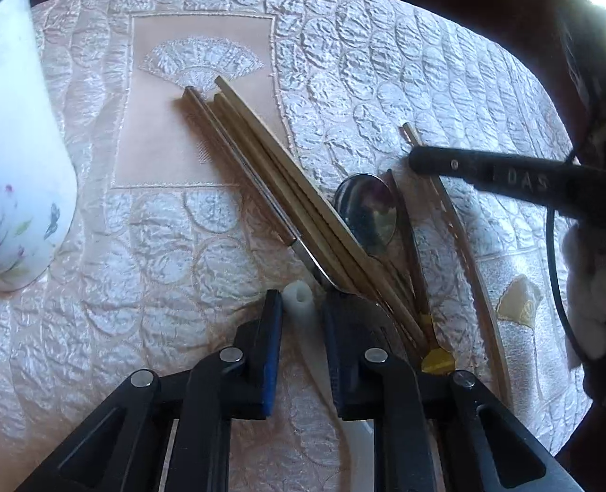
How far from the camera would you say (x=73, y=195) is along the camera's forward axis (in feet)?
0.361

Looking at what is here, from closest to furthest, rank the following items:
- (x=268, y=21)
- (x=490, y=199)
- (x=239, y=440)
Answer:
(x=239, y=440) → (x=268, y=21) → (x=490, y=199)

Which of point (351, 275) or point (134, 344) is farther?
point (351, 275)

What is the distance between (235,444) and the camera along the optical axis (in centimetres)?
9.8

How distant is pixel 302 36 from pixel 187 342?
199mm

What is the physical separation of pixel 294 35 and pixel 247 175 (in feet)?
0.378

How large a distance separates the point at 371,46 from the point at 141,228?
7.98 inches

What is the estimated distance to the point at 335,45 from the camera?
174 mm

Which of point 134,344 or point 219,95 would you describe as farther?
point 219,95

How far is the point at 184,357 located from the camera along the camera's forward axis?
0.346 ft

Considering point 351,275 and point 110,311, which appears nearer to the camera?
point 110,311

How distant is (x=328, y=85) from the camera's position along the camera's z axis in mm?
174

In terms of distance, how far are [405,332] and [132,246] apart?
13.2 centimetres

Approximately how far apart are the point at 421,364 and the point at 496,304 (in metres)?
0.076

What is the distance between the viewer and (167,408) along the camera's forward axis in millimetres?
66

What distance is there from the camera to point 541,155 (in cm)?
23.1

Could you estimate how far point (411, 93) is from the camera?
0.643 feet

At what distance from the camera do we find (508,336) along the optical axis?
0.485ft

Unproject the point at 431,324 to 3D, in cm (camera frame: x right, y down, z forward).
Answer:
(6.4, 4.0, 13.3)

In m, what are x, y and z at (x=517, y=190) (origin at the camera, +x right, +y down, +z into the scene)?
(0.085, -0.021, 0.091)

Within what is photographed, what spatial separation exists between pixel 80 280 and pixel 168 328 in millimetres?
48

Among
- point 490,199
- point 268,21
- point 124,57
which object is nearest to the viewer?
point 124,57

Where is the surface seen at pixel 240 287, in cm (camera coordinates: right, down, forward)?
(-2.7, 1.8, 12.2)
